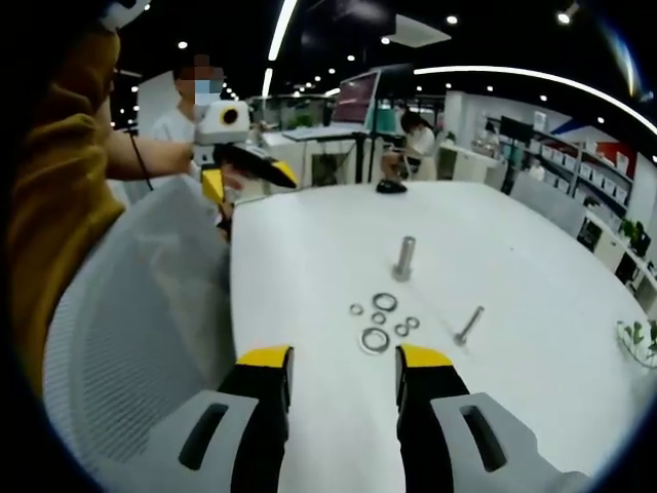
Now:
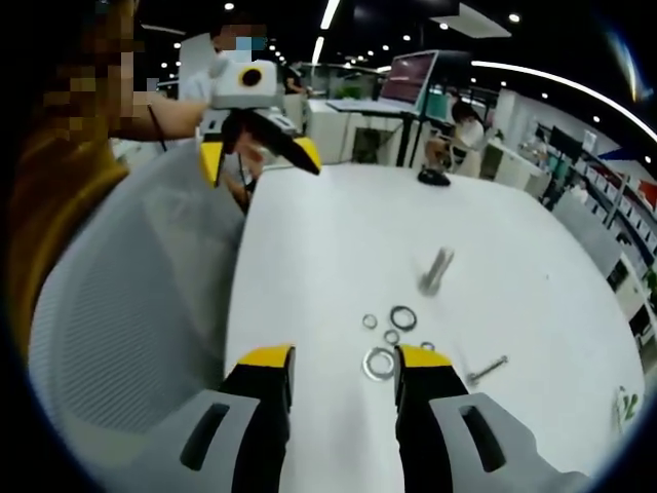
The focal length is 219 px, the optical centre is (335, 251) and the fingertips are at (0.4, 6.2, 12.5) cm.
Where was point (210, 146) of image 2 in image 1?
[211, 172]
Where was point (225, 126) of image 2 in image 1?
[215, 158]
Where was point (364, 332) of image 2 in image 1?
[353, 319]
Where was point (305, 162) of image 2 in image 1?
[284, 181]
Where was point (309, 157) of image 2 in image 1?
[286, 176]
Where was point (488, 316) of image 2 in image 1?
[460, 287]
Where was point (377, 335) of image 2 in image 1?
[365, 319]
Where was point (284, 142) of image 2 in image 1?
[264, 166]
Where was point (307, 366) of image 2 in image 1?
[305, 362]
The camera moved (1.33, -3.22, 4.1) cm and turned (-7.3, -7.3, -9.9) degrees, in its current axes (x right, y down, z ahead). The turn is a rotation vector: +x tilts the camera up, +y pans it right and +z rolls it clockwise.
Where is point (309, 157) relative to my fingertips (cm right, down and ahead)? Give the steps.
Same point in image 1: (286, 176)
Lens distortion: too large to triangulate
Depth ≈ 19.9 cm
Right of the camera ≈ -2.6 cm
Down from the camera ≈ -9.2 cm
From the fingertips = (right, down, depth) - fingertips = (-2.6, -9.2, 19.9) - (0.4, 6.2, 12.5) = (-3.0, -15.4, 7.4) cm
Is that point where the fingertips would close? no
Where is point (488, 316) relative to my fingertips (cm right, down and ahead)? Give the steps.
Same point in image 1: (460, 287)
Lens distortion: too large to triangulate
Depth ≈ 23.8 cm
Right of the camera ≈ 20.9 cm
Down from the camera ≈ 8.9 cm
From the fingertips = (right, down, depth) - fingertips = (20.9, 8.9, 23.8) - (0.4, 6.2, 12.5) = (20.5, 2.7, 11.3) cm
Is that point where the fingertips would close? no
